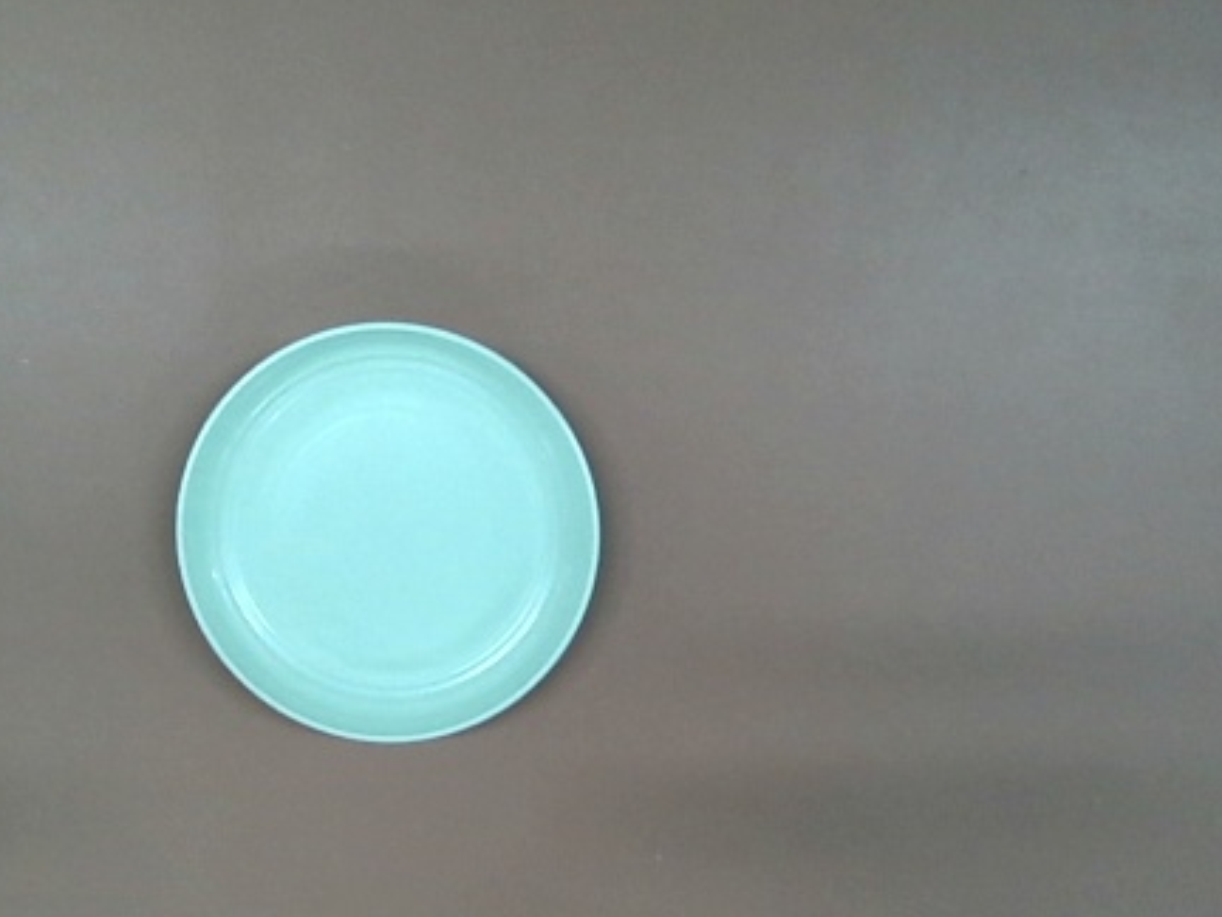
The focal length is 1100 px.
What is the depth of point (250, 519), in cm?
52.9
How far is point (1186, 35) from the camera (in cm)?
49.6
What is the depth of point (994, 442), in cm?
52.9
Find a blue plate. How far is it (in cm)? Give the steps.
Pixel: (386, 516)
Endpoints: (179, 532), (598, 532)
Apparent size = 598 - 179 = 419 px
Actual size: about 19.7 cm
Depth = focal length * actual size / apparent size = 1100 * 19.7 / 419 = 51.7 cm
